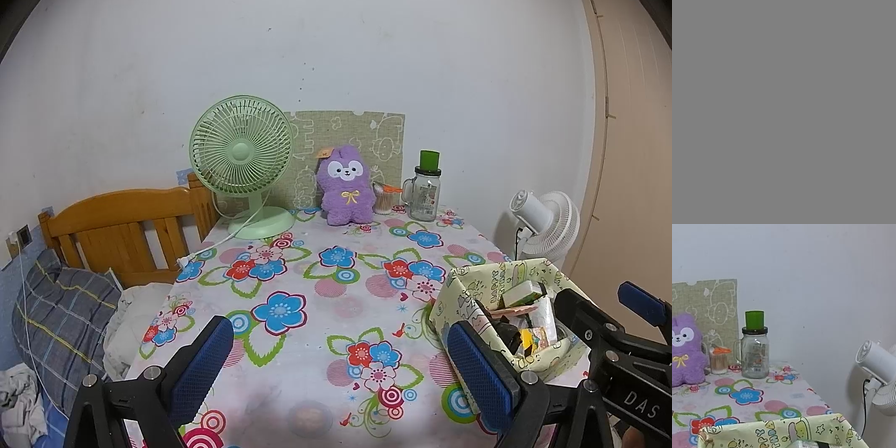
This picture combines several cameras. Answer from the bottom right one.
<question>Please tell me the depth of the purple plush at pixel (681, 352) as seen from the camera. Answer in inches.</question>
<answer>23.8</answer>
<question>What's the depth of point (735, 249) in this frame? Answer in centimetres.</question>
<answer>71.4</answer>
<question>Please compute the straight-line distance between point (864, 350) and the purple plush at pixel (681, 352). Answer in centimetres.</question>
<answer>58.9</answer>
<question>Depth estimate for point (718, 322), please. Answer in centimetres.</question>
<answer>74.3</answer>
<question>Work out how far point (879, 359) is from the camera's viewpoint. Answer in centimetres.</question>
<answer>75.9</answer>
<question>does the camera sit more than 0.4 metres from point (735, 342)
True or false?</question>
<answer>true</answer>
